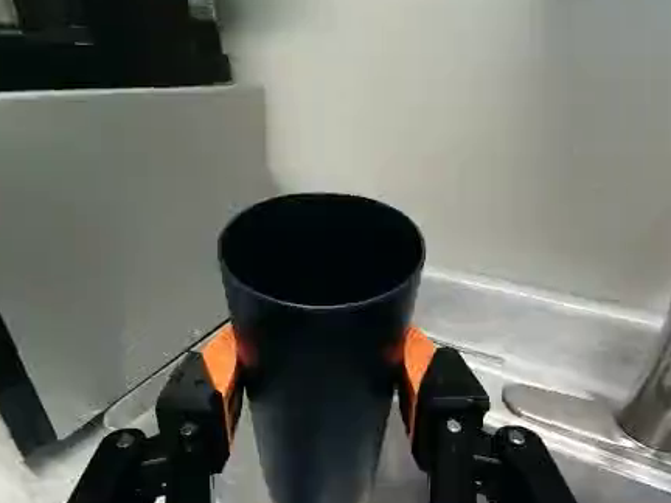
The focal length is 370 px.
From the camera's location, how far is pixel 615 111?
384mm

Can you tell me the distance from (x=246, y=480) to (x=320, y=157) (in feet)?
1.368

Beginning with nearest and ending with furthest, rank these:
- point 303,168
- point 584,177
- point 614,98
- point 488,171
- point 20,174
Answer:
point 20,174, point 614,98, point 584,177, point 488,171, point 303,168

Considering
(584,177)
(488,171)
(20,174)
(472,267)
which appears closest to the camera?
(20,174)

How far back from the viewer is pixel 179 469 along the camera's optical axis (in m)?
0.104

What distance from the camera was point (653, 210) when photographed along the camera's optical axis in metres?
0.398

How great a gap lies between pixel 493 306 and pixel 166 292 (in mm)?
399

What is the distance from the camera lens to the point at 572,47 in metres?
0.383

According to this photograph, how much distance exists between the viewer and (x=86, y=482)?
10.0cm

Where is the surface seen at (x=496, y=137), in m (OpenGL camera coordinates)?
(0.182, 0.129, -0.440)

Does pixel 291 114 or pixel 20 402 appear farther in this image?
pixel 291 114

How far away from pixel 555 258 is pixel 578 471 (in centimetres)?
22.8

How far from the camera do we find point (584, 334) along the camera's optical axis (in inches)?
17.52

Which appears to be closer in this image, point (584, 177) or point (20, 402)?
point (20, 402)

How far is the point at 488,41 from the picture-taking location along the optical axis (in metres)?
0.412

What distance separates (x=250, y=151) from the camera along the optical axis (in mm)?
482

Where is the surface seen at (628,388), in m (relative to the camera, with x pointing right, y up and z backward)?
(0.338, -0.160, -0.436)

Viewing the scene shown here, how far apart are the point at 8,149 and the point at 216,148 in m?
0.206

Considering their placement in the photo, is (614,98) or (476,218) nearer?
(614,98)

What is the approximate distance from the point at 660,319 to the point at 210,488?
1.666ft

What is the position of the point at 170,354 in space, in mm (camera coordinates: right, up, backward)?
(-196, -122, -422)

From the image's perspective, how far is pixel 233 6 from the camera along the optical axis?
527 mm

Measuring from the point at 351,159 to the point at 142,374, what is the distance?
37.9 centimetres
